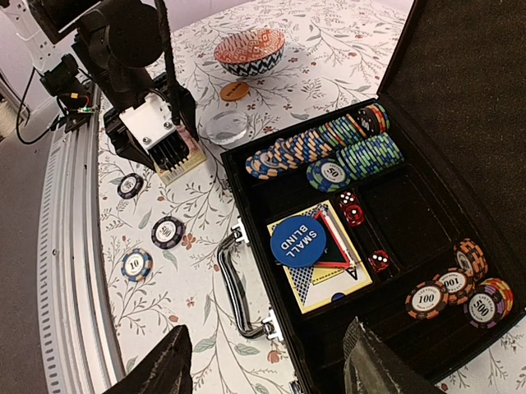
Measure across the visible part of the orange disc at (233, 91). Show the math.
Real size ≈ 4.7 cm
Edges: (220, 94), (249, 89)
Size in pixels = sqrt((249 - 220)^2 + (94 - 89)^2) = 29 px
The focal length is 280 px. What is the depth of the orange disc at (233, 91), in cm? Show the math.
Distance from the camera = focal length * real size / size in pixels = 280 * 4.7 / 29 = 45.4 cm
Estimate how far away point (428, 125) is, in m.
0.260
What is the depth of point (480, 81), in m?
0.188
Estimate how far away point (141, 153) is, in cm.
31.5
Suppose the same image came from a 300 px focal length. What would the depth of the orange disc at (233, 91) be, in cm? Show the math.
Distance from the camera = focal length * real size / size in pixels = 300 * 4.7 / 29 = 48.6 cm
